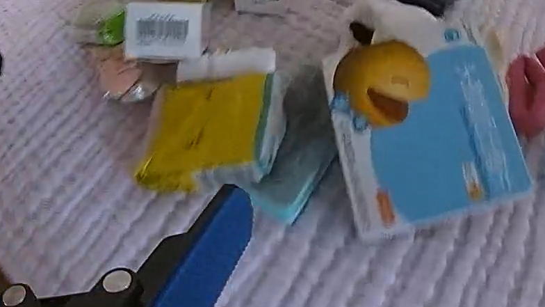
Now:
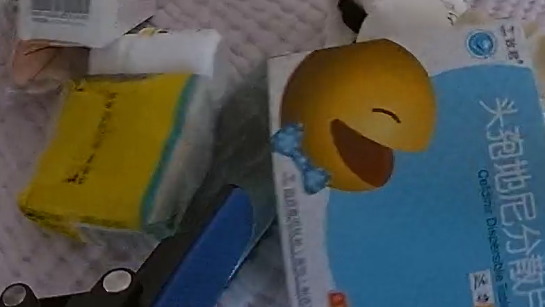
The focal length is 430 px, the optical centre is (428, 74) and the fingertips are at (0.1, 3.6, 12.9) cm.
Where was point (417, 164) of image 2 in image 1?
[422, 106]
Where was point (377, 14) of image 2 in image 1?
[382, 27]
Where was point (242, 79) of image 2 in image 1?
[292, 78]
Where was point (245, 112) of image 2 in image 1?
[301, 97]
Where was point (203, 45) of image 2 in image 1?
[266, 55]
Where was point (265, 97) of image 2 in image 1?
[320, 80]
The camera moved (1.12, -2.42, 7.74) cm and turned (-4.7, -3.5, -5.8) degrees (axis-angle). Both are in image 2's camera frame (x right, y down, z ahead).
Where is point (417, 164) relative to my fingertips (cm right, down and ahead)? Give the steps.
In image 1: (422, 106)
Lens distortion: small
Corrected for the turn = (422, 106) rotated by (4.7, 3.5, 5.8) degrees = (447, 71)
Disparity in y = 71 - 164 = -93 px
Pixels from centre = 71 - 74 = -3 px
Depth = (focal length * move down - pixels from centre * move ahead) / disparity = (430 * (-2.42) - (-3) * 7.74) / (-93) = (-1040.6 - (-23.22)) / (-93) = -1017.38 / (-93) = 10.9 cm
Right of the camera = (x - centre x) * depth / focal length = (417 - 428) * 10.9 / 430 = -0.3 cm
Down from the camera = (y - centre y) * depth / focal length = (164 - 74) * 10.9 / 430 = 2.3 cm
Offset = (right, down, depth) - fingertips = (-0.3, 2.3, 10.9) - (0.1, 3.6, 12.9) = (-0.4, -1.3, -2.0) cm
Would the fingertips close on that exact spot? maybe
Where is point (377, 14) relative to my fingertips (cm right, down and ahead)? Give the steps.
In image 1: (382, 27)
Lens distortion: small
Corrected for the turn = (382, 27) rotated by (4.7, 3.5, 5.8) degrees = (415, -12)
Disparity in x = 415 - 377 = 38 px
Pixels from centre = 415 - 428 = -13 px
Depth = (focal length * move right - pixels from centre * move ahead) / disparity = (430 * 1.12 - (-13) * 7.74) / 38 = (481.6 - (-100.62)) / 38 = 582.22 / 38 = 15.3 cm
Right of the camera = (x - centre x) * depth / focal length = (377 - 428) * 15.3 / 430 = -1.8 cm
Down from the camera = (y - centre y) * depth / focal length = (14 - 74) * 15.3 / 430 = -2.1 cm
Offset = (right, down, depth) - fingertips = (-1.8, -2.1, 15.3) - (0.1, 3.6, 12.9) = (-1.9, -5.7, 2.4) cm
Would the fingertips close on that exact spot? no
